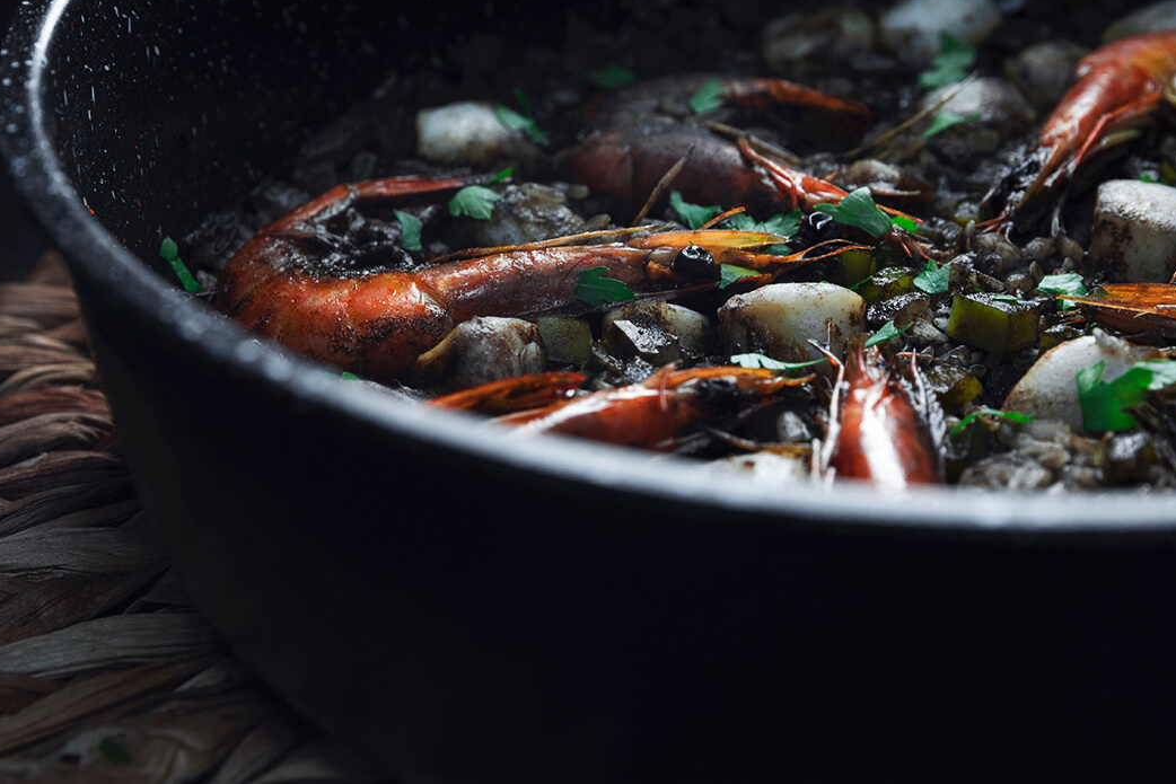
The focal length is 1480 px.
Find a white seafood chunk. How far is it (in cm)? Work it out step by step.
Pixel: (792, 320)
Opposite edges: (718, 325), (862, 317)
Apparent size = √((862 - 718)² + (325 - 317)²) = 144 px
True size ≈ 2.7 cm
Depth = focal length × true size / apparent size = 1480 × 2.7 / 144 = 27.8 cm
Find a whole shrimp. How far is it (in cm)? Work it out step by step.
Pixel: (453, 288)
Opposite edges: (224, 298), (828, 253)
Apparent size = √((828 - 224)² + (298 - 253)²) = 606 px
True size ≈ 12.0 cm
Depth = focal length × true size / apparent size = 1480 × 12.0 / 606 = 29.3 cm
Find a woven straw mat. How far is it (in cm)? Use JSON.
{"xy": [29, 590], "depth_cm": 26.6}
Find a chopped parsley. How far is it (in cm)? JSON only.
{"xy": [1123, 392], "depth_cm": 25.3}
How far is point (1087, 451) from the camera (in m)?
0.249
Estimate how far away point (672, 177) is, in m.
0.324
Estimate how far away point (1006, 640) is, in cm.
19.2
